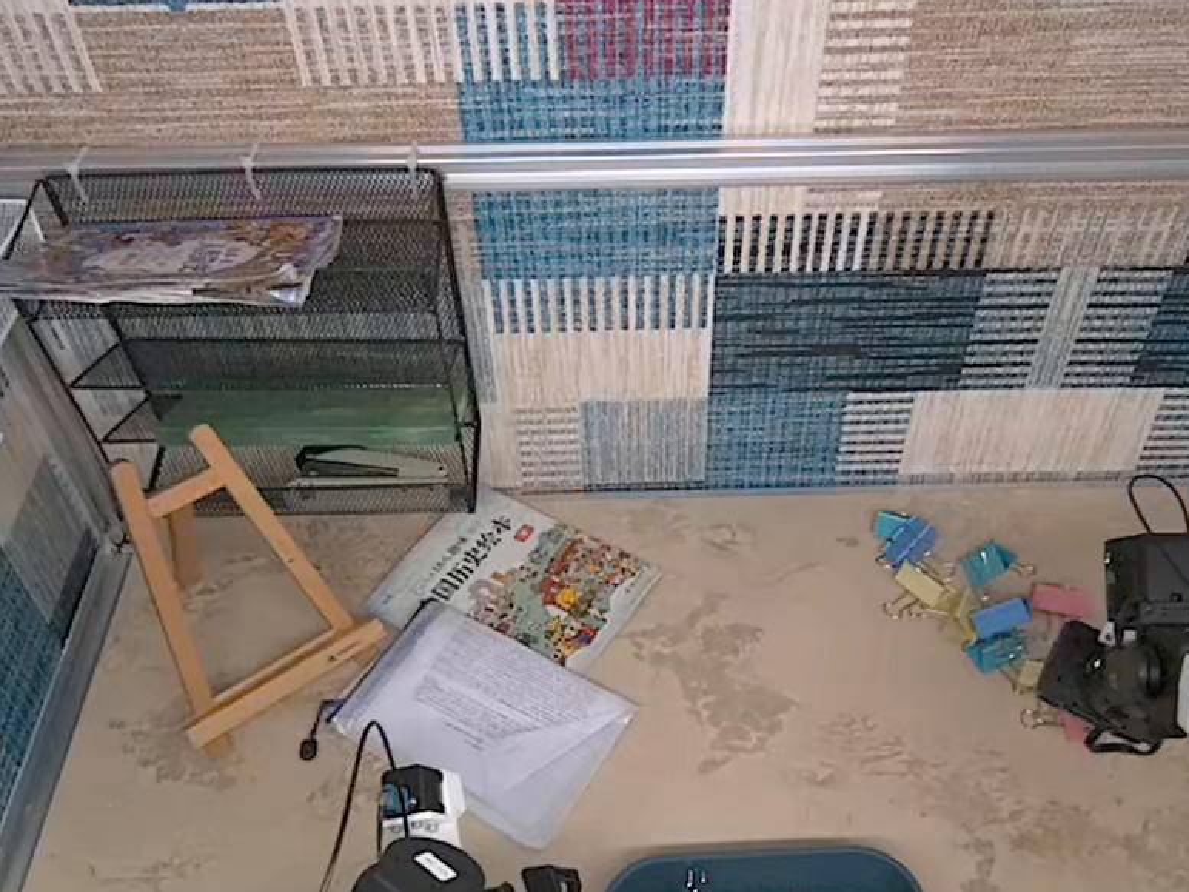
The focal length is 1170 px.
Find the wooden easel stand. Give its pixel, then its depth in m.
(350, 641), 1.050 m
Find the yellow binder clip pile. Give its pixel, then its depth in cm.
(921, 586), 114.0 cm
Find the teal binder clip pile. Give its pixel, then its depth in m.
(991, 560), 1.112 m
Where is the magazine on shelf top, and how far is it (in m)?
(247, 261), 0.887 m
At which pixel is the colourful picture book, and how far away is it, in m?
(564, 589), 1.139 m
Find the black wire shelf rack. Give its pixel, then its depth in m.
(367, 376), 1.139 m
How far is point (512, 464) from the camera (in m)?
1.23
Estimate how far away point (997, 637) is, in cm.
108.3
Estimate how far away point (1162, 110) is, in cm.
94.7
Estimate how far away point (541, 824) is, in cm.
98.6
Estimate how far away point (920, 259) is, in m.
1.06
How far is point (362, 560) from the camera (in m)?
1.18
